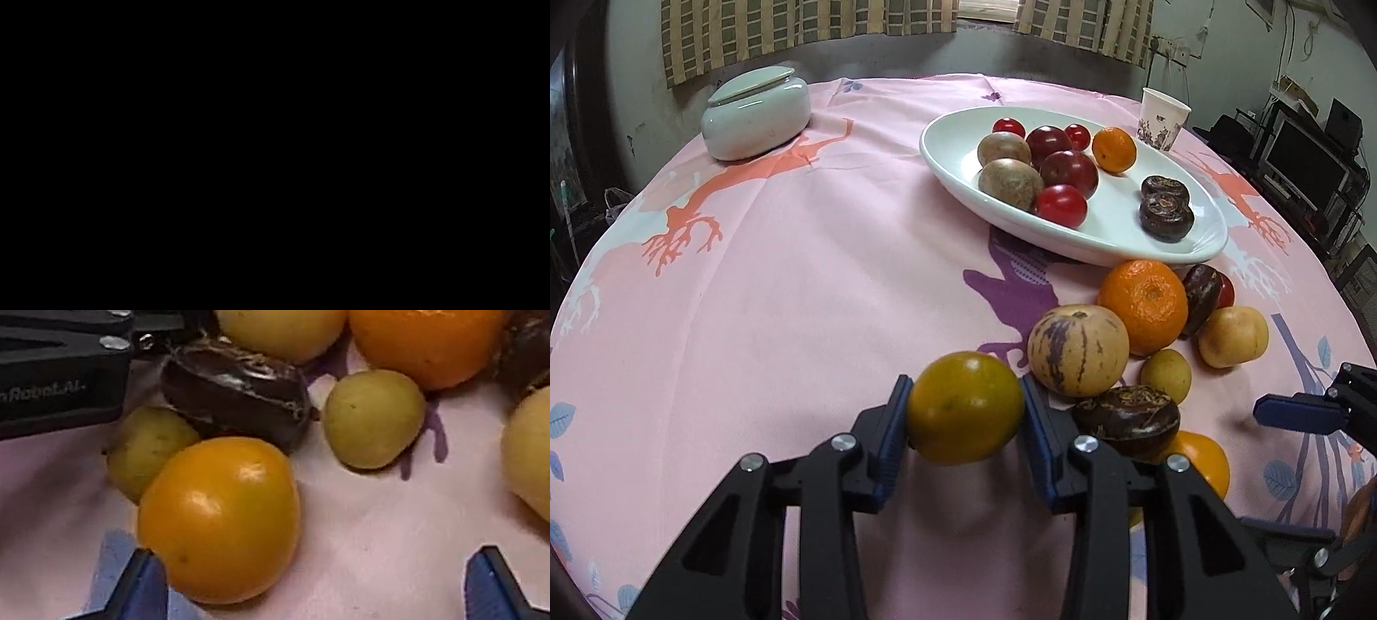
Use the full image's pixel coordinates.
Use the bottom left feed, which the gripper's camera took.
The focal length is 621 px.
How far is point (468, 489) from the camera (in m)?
0.16
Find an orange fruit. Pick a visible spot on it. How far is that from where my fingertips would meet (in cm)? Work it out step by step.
Where the fingertips would meet: pixel (324, 575), depth ≈ 12.9 cm
Orange fruit: pixel (221, 518), depth ≈ 13.3 cm
Forward = object depth - fingertip depth = 13.3 - 12.9 = 0.4 cm
Right of the fingertips ≈ -2.3 cm
Down from the fingertips ≈ -1.2 cm
Total distance = √(forward² + right² + down²) = √(0.4² + (-2.3)² + (-1.2)²) = 2.6 cm
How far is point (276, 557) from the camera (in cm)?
13.8
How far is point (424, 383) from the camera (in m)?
0.17
